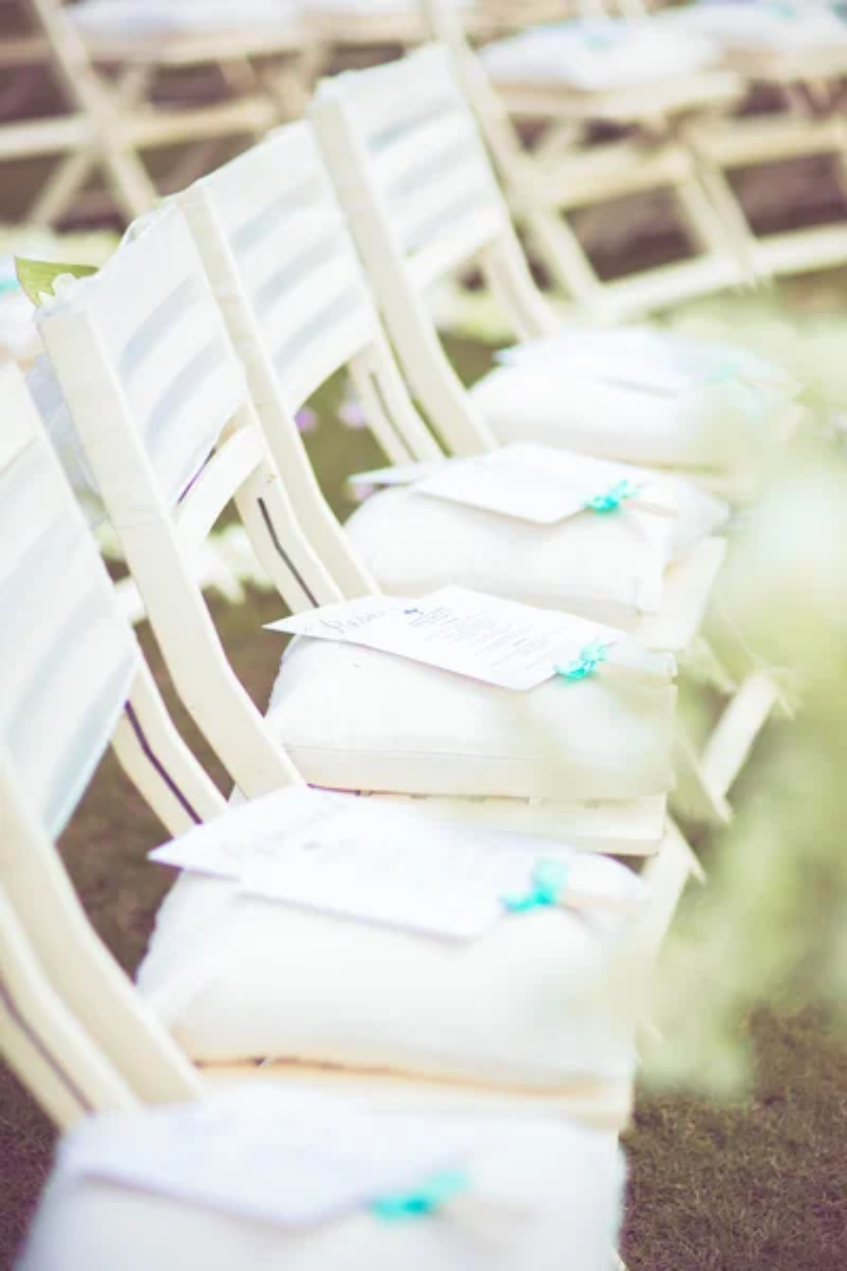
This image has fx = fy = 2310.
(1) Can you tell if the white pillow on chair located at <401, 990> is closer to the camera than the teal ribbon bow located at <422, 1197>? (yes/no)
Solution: no
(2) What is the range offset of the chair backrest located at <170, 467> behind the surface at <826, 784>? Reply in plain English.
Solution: It's 0.92 m deeper.
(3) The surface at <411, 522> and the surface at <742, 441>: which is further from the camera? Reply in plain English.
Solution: the surface at <411, 522>
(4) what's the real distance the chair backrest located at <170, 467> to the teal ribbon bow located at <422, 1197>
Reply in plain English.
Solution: approx 0.87 m
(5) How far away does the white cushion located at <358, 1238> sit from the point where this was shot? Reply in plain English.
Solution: Somewhere near 1.41 m.
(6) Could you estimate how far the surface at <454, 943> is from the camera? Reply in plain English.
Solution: The camera is 1.66 m from the surface at <454, 943>.
